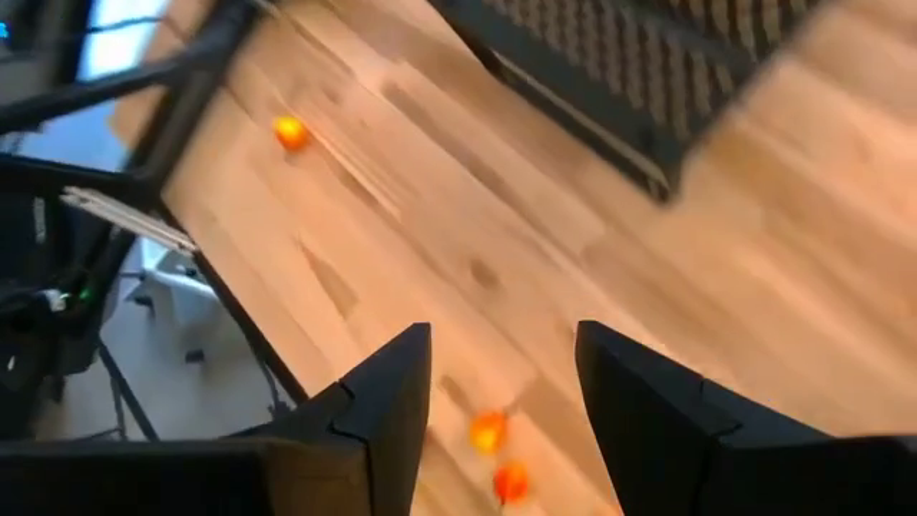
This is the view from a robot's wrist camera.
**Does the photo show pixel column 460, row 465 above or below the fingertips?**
Below.

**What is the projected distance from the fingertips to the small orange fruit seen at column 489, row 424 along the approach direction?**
9.6 inches.

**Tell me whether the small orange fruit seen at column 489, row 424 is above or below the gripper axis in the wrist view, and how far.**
Down by 9.2 inches.

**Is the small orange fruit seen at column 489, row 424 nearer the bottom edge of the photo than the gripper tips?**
Yes.

